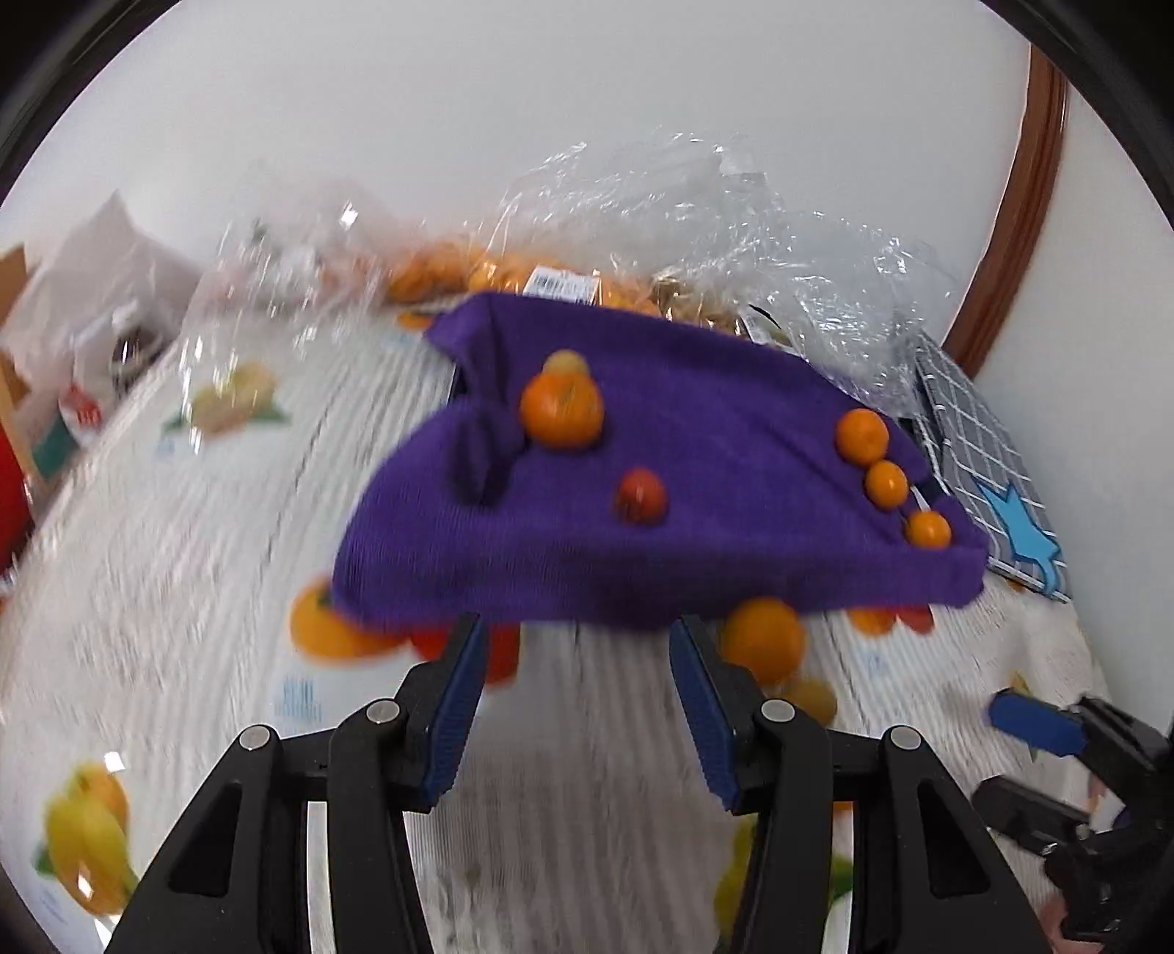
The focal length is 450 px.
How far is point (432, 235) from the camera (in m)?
0.380
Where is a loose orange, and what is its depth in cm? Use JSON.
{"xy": [761, 639], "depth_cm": 14.8}
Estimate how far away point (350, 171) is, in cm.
31.3
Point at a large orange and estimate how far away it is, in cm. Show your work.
Location: (562, 410)
Opposite edges: (519, 409), (604, 412)
Apparent size = sqrt((604 - 519)^2 + (412 - 409)^2) = 85 px
Physical size ≈ 4.0 cm
Distance = focal length * physical size / apparent size = 450 * 4.0 / 85 = 21.2 cm
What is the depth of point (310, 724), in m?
0.113
